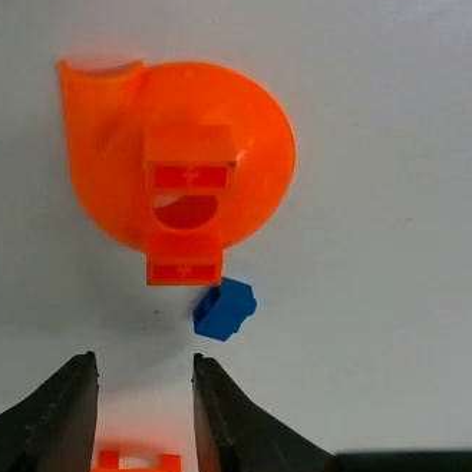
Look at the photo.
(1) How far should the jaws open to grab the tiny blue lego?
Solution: 1.3 cm
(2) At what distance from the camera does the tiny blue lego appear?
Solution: 14.5 cm
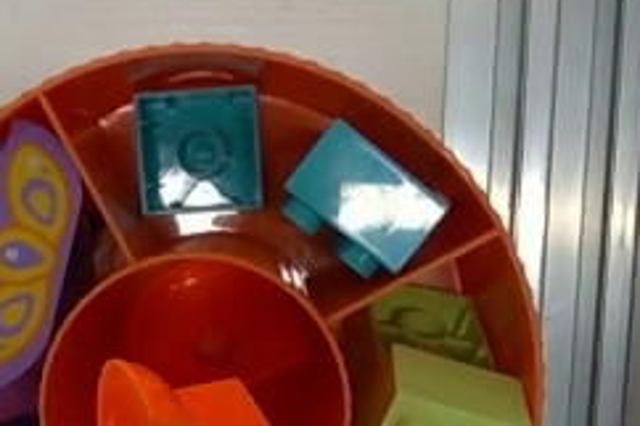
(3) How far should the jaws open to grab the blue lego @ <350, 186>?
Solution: 1.9 cm
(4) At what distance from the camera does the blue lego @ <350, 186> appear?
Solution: 21.2 cm
